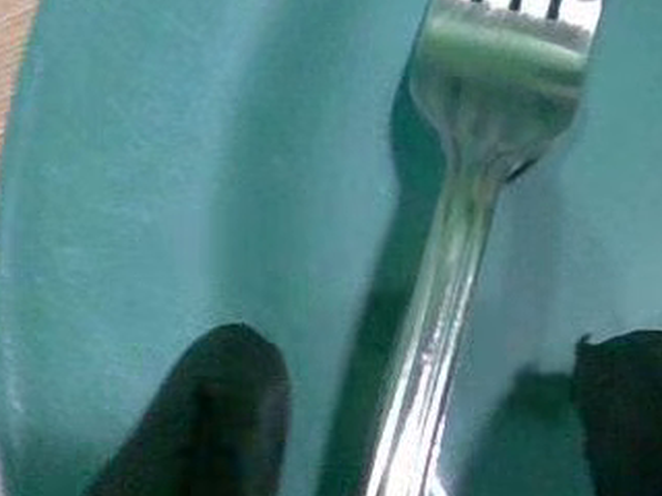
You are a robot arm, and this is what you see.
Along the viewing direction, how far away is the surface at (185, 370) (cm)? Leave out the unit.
9.0
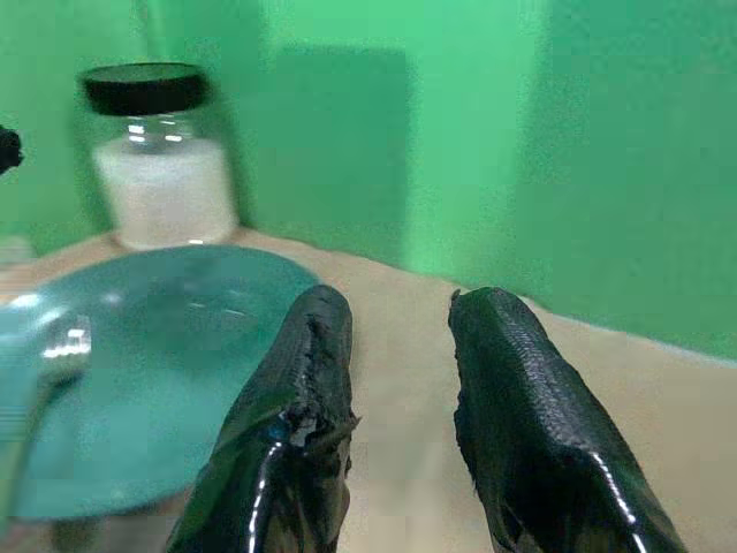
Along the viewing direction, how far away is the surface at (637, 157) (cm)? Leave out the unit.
29.3
